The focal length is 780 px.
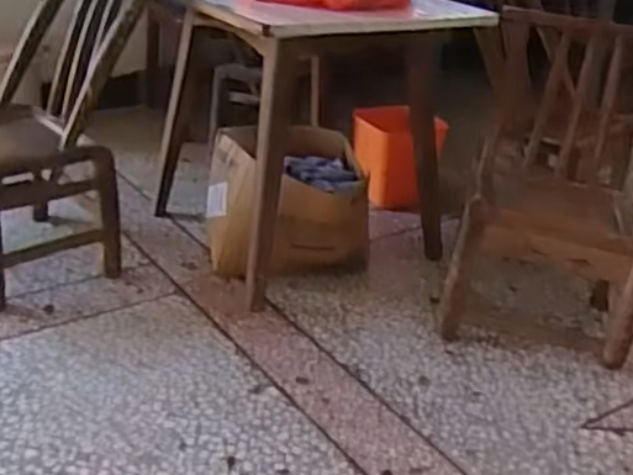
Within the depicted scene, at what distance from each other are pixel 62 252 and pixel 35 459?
2.401 ft

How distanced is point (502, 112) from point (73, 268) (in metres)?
1.12

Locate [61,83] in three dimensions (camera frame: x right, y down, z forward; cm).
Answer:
(-61.0, -37.0, 186.3)

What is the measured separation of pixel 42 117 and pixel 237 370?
84.8 cm

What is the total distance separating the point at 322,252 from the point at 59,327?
0.59 m

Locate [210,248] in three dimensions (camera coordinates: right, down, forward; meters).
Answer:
(-0.255, 0.025, 1.902)

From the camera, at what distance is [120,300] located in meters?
1.73

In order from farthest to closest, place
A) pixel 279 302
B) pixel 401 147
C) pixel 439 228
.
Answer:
pixel 401 147 → pixel 439 228 → pixel 279 302

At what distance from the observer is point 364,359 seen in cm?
157.2

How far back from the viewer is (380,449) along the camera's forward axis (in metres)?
1.33

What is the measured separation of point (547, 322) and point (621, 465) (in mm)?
459

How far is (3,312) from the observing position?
5.538ft

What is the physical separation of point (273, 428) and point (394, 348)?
0.35 m

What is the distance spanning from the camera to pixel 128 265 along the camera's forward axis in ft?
6.15

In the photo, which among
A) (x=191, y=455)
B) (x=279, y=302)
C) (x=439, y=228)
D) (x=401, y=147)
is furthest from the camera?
(x=401, y=147)

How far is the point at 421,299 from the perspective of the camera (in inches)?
70.69

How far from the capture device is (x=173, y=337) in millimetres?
1614

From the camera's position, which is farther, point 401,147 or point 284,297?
point 401,147

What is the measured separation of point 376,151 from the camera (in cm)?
223.1

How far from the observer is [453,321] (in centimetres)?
160.0

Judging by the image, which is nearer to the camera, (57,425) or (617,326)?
(57,425)

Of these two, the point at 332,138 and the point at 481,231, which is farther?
the point at 332,138

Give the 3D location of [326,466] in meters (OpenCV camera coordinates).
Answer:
(0.017, 0.366, 1.292)
